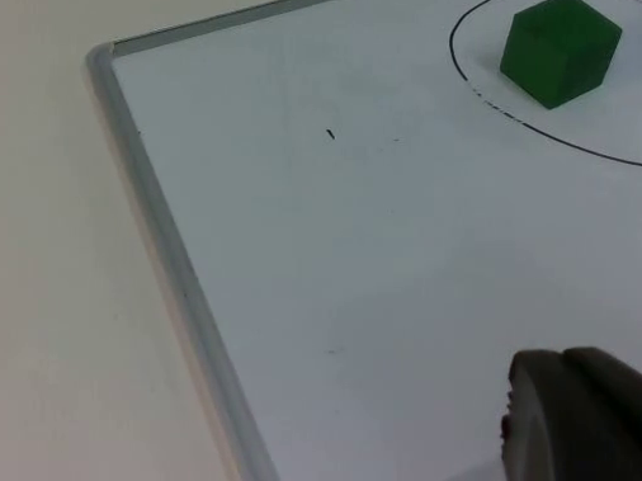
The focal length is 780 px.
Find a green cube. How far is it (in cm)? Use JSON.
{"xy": [558, 48], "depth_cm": 50.2}
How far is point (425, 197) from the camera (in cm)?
48.8
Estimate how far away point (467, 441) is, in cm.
38.6
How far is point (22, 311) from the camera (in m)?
0.442
